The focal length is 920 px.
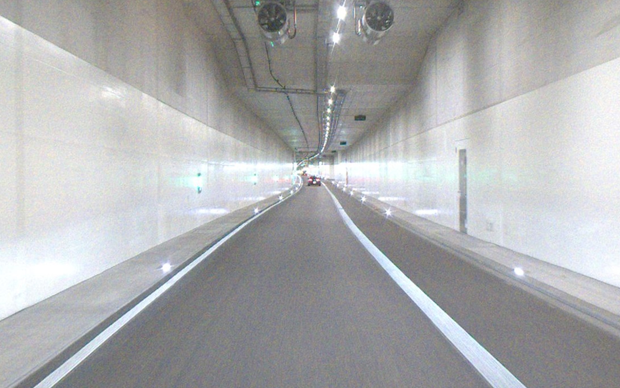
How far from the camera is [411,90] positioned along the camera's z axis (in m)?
37.2

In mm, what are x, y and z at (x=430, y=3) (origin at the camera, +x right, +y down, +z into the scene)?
(3353, -5038, 25482)

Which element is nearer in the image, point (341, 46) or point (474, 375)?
point (474, 375)

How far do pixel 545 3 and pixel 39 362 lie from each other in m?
11.6

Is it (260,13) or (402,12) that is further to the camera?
(402,12)

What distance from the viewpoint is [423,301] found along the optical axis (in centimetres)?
1135

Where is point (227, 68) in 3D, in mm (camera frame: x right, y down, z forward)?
(-3072, -4440, 34336)

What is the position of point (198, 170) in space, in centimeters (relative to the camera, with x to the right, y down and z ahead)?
(-328, -67, 2719)

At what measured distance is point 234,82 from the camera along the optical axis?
36110 mm

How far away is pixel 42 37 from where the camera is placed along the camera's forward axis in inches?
438

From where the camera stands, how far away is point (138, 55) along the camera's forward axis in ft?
58.7

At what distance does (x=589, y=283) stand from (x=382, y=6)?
472 inches

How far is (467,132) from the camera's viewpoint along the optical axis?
24643mm

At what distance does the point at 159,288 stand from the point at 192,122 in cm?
1320

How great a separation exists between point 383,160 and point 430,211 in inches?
856

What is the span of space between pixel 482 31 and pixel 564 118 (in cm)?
716

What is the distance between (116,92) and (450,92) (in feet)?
45.3

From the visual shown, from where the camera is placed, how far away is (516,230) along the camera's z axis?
1911 centimetres

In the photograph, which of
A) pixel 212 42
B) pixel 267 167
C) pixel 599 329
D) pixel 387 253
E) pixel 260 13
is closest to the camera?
pixel 599 329

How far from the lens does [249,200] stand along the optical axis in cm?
4758

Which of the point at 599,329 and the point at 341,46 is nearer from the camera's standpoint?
the point at 599,329

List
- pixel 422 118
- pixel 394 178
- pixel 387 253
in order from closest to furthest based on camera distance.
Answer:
1. pixel 387 253
2. pixel 422 118
3. pixel 394 178

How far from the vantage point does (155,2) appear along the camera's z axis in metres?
20.2
